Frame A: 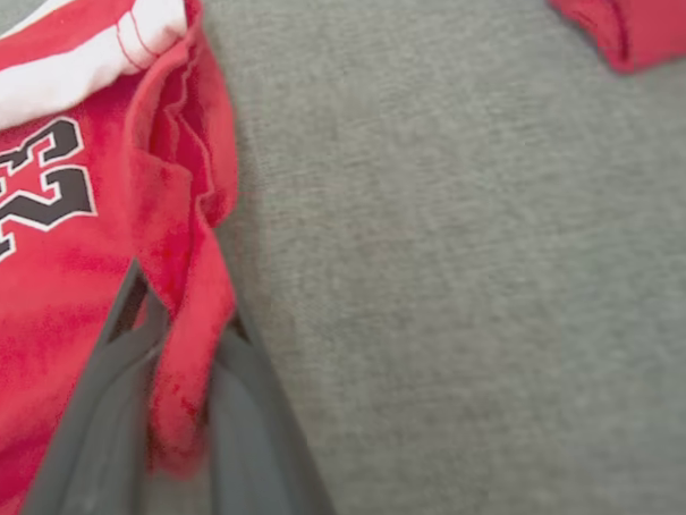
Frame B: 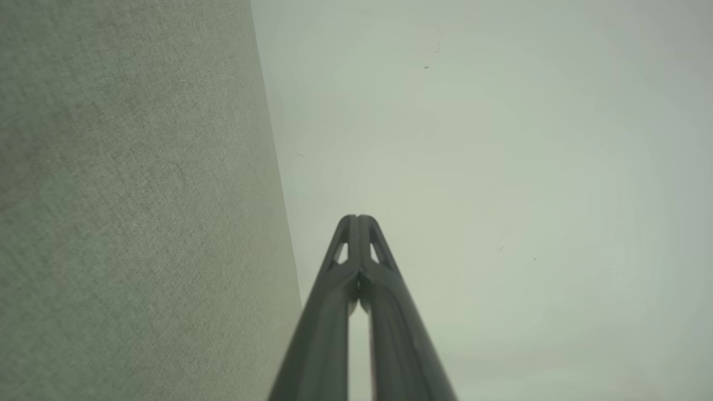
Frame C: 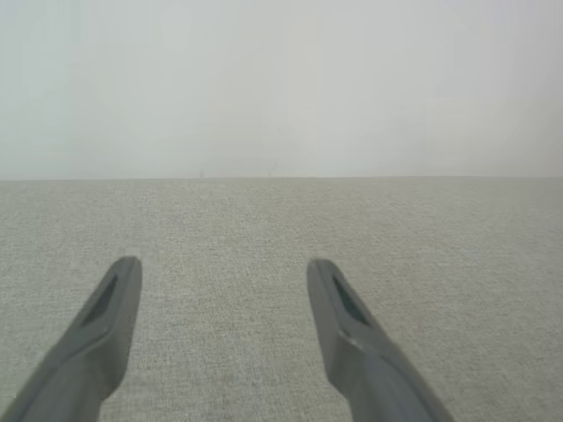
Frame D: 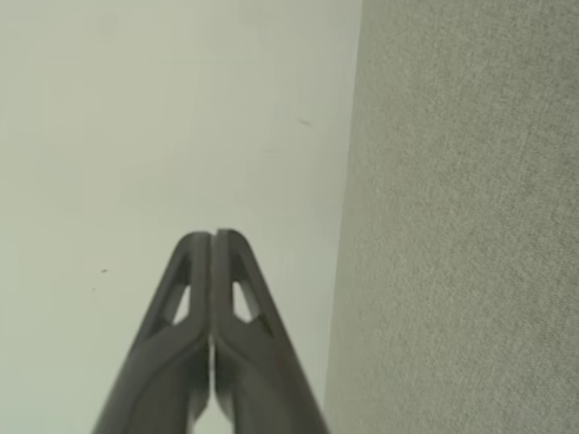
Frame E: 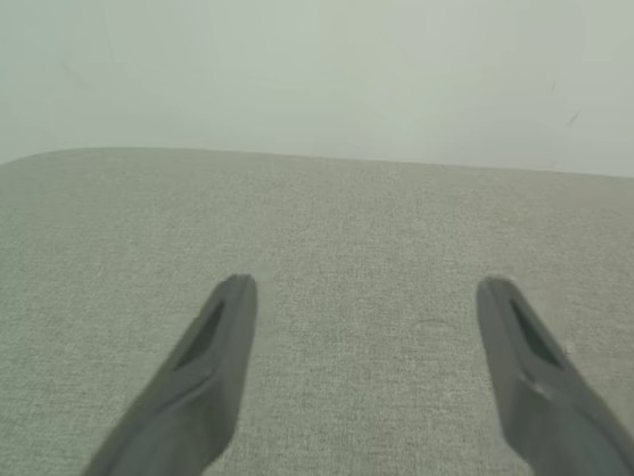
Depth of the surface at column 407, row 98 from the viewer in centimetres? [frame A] From where the picture was taken, the surface at column 407, row 98 is about 14.6 centimetres away.
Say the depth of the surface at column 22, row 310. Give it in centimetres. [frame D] From where the picture was taken, the surface at column 22, row 310 is about 59.4 centimetres away.
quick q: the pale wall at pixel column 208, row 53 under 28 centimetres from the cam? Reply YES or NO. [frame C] NO.
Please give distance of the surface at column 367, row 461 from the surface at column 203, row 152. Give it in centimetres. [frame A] The Euclidean distance from the surface at column 367, row 461 to the surface at column 203, row 152 measures 7.4 centimetres.
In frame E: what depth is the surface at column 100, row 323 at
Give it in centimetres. The photo places the surface at column 100, row 323 at a depth of 28.3 centimetres.
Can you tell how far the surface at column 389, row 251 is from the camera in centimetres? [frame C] Relative to the camera, the surface at column 389, row 251 sits at a depth of 30.5 centimetres.
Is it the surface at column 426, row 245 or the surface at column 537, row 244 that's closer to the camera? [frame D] When the surface at column 426, row 245 and the surface at column 537, row 244 are compared by distance to the camera, the closer is the surface at column 537, row 244.
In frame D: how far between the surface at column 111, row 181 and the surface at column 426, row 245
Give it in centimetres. The estimated distance from the surface at column 426, row 245 to the surface at column 111, row 181 is 37.5 centimetres.
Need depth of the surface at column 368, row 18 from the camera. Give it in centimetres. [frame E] From the lens, the surface at column 368, row 18 is about 61.3 centimetres away.
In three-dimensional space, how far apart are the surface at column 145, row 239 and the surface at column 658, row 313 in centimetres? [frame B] Straight-line distance, the surface at column 145, row 239 to the surface at column 658, row 313: 94.1 centimetres.
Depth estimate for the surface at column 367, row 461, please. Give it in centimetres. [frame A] The z-distance from the camera to the surface at column 367, row 461 is 10.9 centimetres.
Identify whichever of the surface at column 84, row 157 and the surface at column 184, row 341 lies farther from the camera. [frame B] Of the surface at column 84, row 157 and the surface at column 184, row 341, the one sitting further away is the surface at column 184, row 341.
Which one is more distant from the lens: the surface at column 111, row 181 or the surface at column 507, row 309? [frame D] When the surface at column 111, row 181 and the surface at column 507, row 309 are compared by camera distance, the farther is the surface at column 111, row 181.
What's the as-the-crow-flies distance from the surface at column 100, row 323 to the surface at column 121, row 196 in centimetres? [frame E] The estimated distance from the surface at column 121, row 196 to the surface at column 100, row 323 is 15.5 centimetres.
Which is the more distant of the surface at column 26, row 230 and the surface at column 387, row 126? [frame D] Comparing how far the surface at column 26, row 230 and the surface at column 387, row 126 are from the camera, the farther is the surface at column 26, row 230.
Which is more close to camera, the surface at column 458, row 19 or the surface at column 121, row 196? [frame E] Looking at the surface at column 458, row 19 and the surface at column 121, row 196, the camera sits closer to the surface at column 121, row 196.
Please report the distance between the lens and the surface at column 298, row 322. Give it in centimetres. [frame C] The range from the camera to the surface at column 298, row 322 is 22.5 centimetres.
